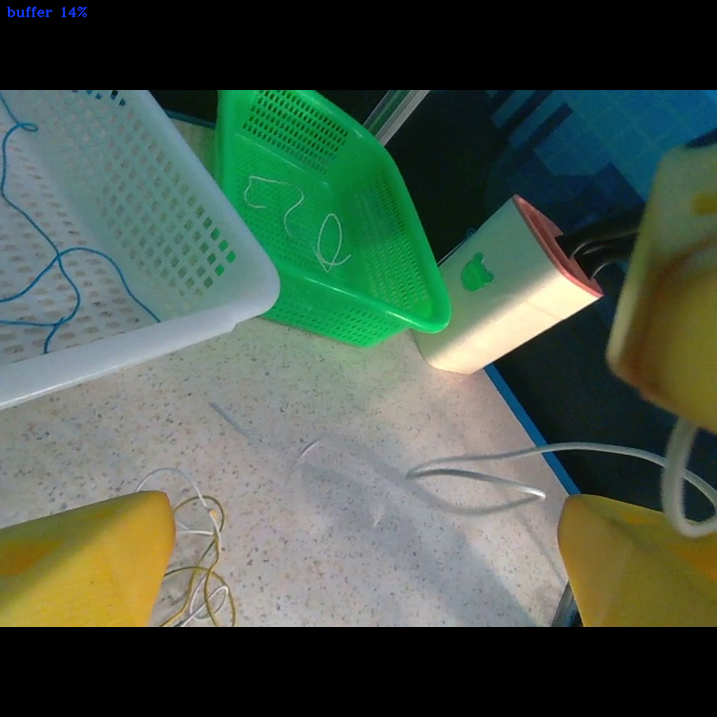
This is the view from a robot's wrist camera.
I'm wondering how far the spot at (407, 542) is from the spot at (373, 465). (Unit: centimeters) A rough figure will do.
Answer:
7 centimeters.
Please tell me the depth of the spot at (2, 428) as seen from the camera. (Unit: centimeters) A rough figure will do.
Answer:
24 centimeters.
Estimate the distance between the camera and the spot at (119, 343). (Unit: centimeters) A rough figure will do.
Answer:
20 centimeters.
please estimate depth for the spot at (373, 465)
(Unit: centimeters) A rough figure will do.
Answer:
41 centimeters.
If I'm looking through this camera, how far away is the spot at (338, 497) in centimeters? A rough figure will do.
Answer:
37 centimeters.
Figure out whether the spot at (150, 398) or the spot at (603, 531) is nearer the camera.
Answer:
The spot at (603, 531).
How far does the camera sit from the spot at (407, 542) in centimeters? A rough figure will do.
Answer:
39 centimeters.
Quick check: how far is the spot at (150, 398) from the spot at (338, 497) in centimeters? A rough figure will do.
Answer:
17 centimeters.
